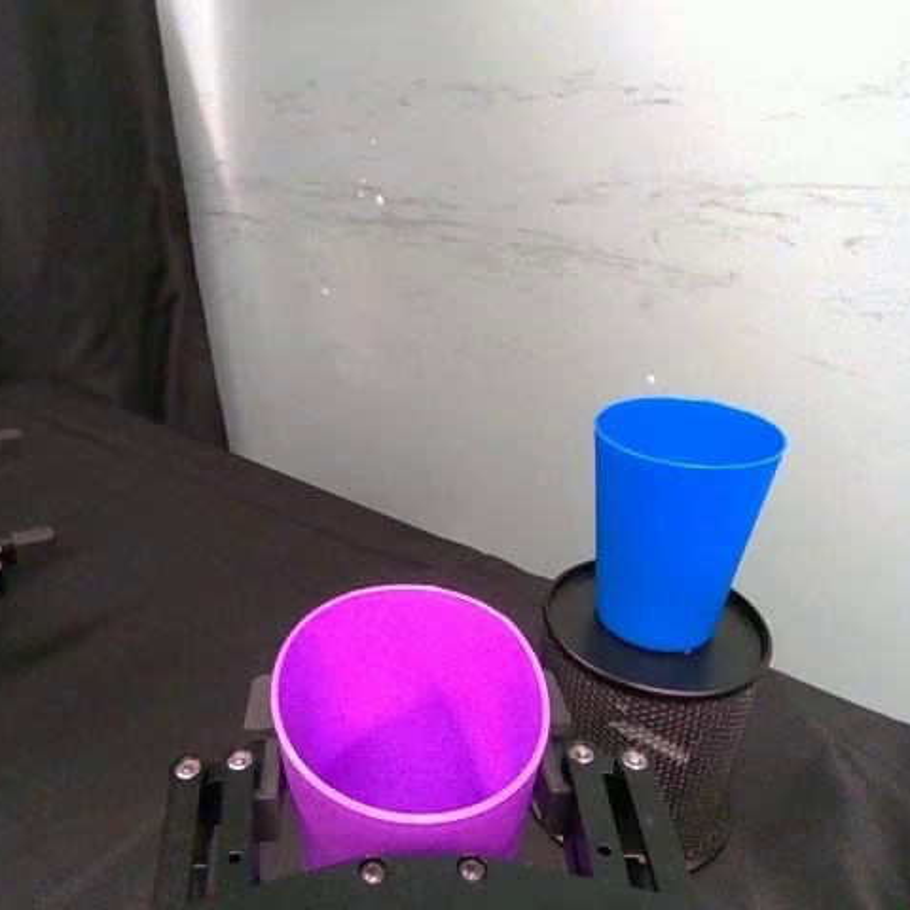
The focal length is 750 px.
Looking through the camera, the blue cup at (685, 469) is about 24 centimeters away.
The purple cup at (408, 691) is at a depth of 17 centimeters.
